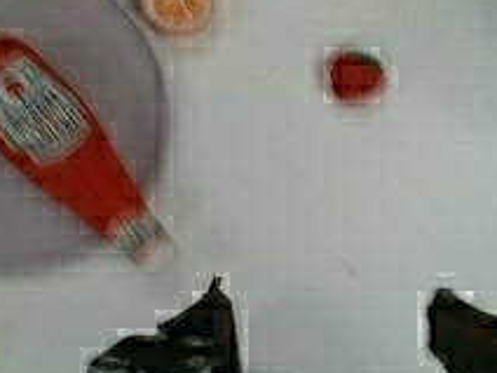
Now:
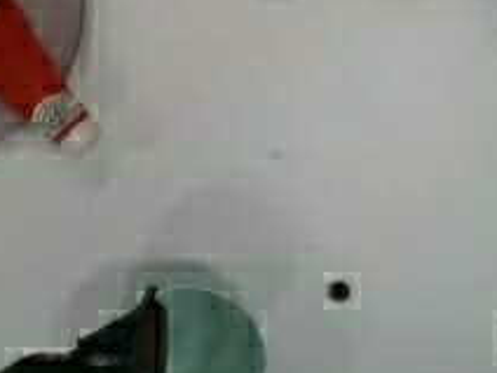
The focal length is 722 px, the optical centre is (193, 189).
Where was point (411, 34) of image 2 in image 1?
out of view
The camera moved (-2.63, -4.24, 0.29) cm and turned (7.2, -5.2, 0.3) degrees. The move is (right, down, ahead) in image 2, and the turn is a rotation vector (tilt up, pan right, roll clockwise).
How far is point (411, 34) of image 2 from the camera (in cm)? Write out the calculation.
Match in image 1: out of view, so can't triangulate
Depth ≈ 55.3 cm
